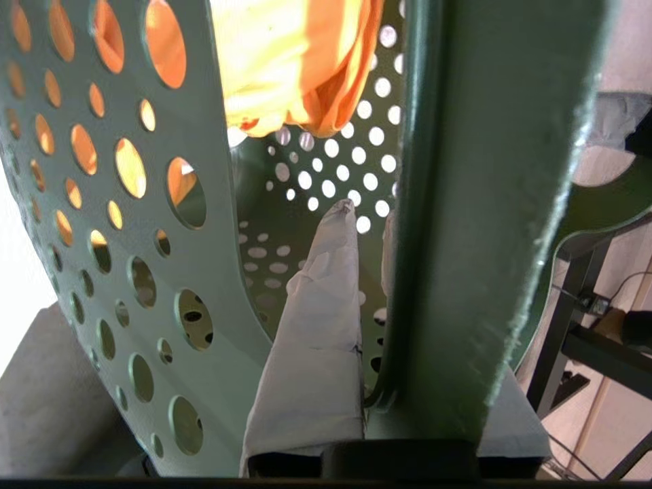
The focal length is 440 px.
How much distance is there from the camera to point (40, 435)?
0.408 metres

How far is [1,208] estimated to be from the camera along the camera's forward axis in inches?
14.26

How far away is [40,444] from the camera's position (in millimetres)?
410

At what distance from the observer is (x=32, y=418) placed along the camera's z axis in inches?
15.75

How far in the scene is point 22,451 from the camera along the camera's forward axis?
1.315 feet

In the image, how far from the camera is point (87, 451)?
441 mm

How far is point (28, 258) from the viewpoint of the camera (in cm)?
37.9
